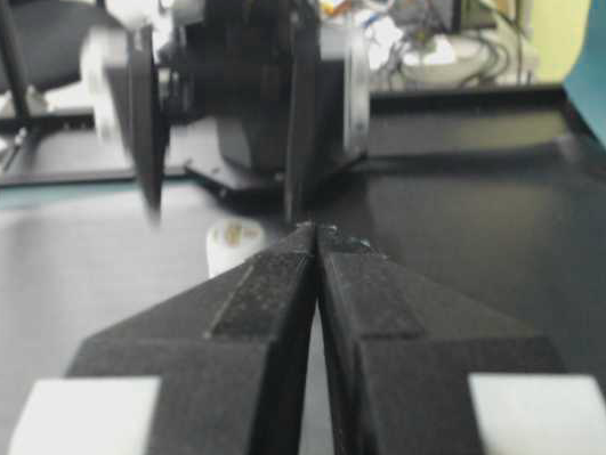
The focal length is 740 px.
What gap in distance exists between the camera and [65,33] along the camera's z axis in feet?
6.127

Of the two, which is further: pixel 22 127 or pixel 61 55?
pixel 61 55

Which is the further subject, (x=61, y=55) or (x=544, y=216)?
(x=61, y=55)

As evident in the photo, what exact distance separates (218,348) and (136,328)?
1.2 centimetres

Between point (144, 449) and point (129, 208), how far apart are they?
0.732 meters

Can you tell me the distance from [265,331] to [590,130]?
0.883 metres

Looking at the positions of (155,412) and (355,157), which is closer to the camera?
(155,412)

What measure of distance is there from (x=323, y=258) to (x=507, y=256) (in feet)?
1.938

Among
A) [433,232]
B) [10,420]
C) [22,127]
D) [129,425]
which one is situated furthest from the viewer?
[22,127]

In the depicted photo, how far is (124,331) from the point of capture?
91mm

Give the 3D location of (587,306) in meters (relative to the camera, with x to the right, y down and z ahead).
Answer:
(0.242, 0.067, 0.630)

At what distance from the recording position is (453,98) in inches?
37.82

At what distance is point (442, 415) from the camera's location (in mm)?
77

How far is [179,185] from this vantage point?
2.704 feet

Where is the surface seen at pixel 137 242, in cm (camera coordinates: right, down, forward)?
(-16.3, 1.5, 73.5)

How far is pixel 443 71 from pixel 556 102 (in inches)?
9.07

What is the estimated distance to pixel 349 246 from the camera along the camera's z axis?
13.5cm

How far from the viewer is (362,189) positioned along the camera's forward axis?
2.631 ft

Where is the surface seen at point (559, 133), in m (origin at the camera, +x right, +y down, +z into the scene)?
(0.311, -0.113, 0.894)

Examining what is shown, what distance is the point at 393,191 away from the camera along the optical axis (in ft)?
2.617

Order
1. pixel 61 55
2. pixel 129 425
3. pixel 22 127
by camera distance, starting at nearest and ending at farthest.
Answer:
pixel 129 425, pixel 22 127, pixel 61 55

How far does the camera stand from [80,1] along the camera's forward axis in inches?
81.88
